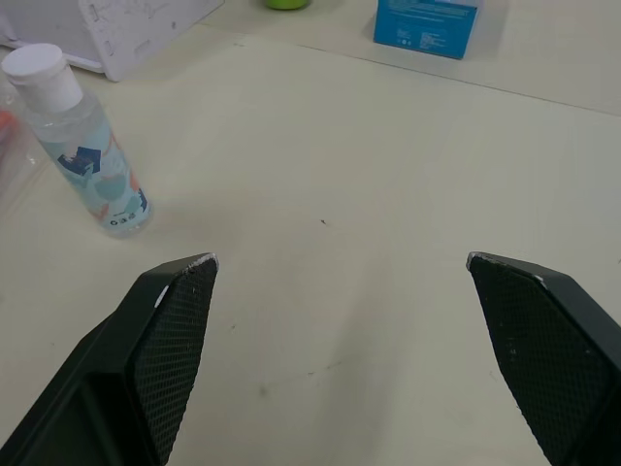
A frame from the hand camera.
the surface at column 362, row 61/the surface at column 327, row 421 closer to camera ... The surface at column 327, row 421.
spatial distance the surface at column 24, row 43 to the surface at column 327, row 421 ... 0.399 m.
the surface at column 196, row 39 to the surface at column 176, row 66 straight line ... 0.048 m.
